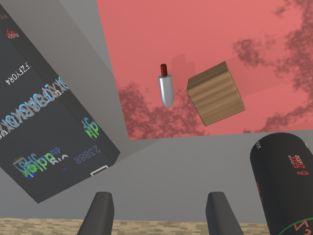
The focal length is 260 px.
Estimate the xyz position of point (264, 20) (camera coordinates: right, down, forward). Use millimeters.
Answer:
(86, -78, 212)

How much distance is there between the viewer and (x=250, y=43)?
0.221 meters

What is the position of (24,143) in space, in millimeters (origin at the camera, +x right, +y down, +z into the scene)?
(-144, 28, 277)

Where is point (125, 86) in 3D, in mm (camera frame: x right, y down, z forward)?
(-31, -30, 255)

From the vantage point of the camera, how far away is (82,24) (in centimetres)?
23.7

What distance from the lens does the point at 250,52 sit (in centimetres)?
22.4

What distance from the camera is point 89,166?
10.86 inches

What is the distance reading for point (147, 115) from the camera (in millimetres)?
265

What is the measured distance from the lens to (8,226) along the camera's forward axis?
4.594 ft

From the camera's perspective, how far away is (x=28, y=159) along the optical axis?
286 mm

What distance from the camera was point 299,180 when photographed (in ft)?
0.599

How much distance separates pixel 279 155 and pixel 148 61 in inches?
5.54

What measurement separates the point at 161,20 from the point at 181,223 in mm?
1120

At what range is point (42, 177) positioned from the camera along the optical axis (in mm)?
294
